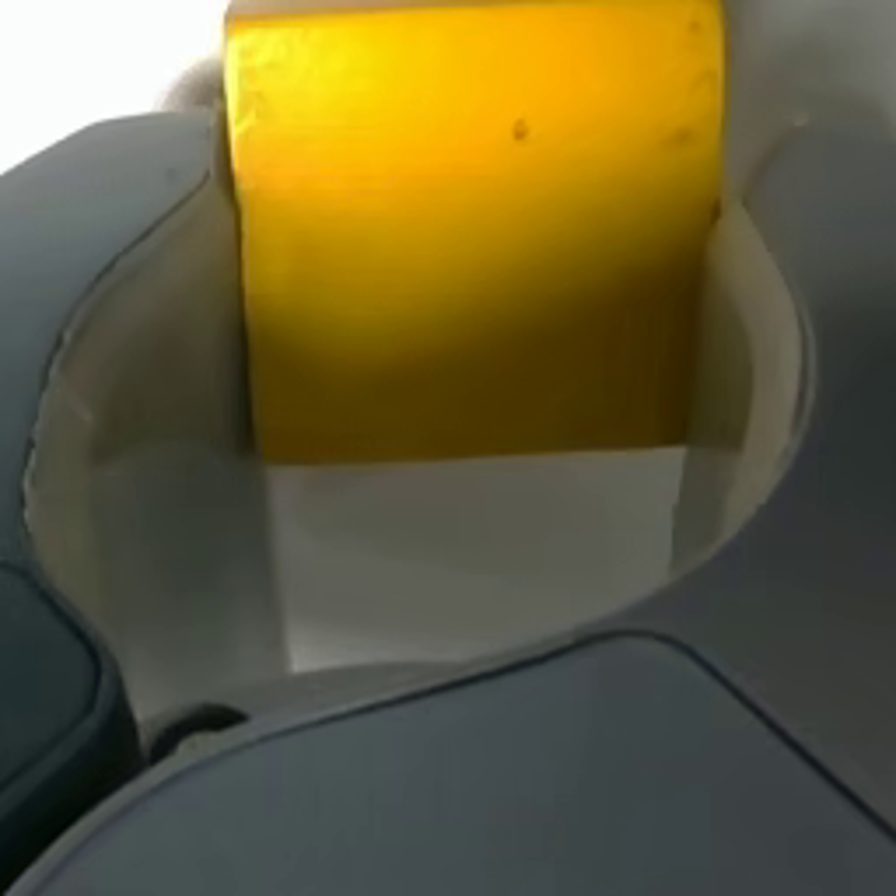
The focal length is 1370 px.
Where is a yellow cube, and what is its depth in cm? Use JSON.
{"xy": [477, 138], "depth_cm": 10.9}
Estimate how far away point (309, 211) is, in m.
0.112
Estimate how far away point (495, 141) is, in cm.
10.9
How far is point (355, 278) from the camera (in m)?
0.113
